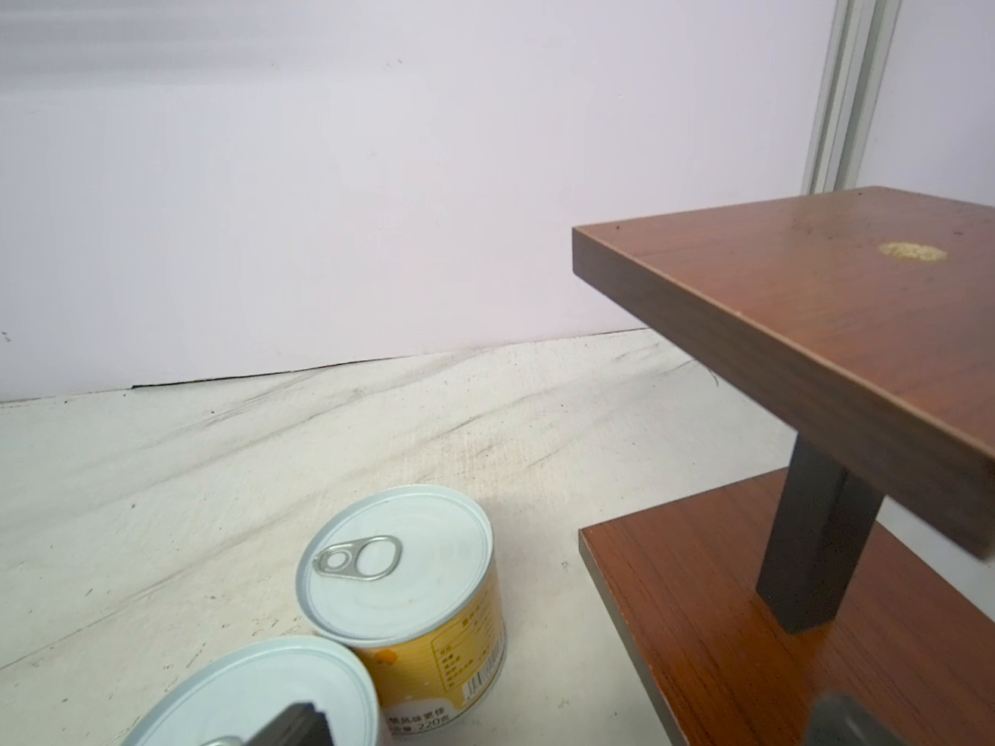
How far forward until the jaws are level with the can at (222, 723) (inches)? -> 1.4
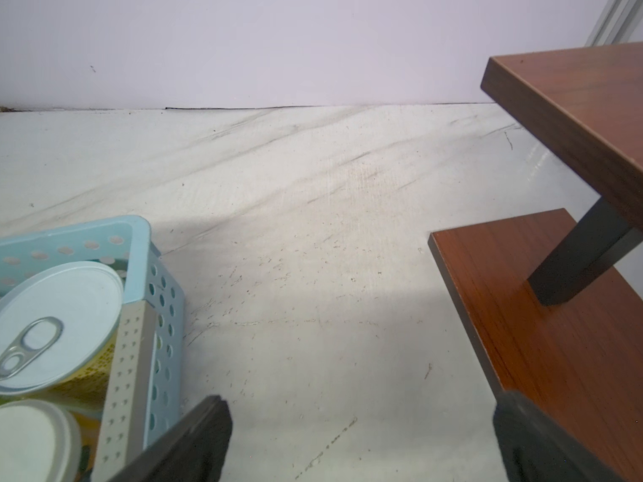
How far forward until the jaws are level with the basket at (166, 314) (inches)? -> 3.8
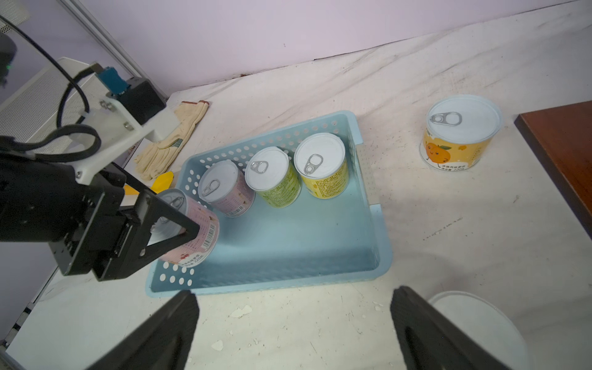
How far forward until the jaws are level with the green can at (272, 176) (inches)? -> 8.6
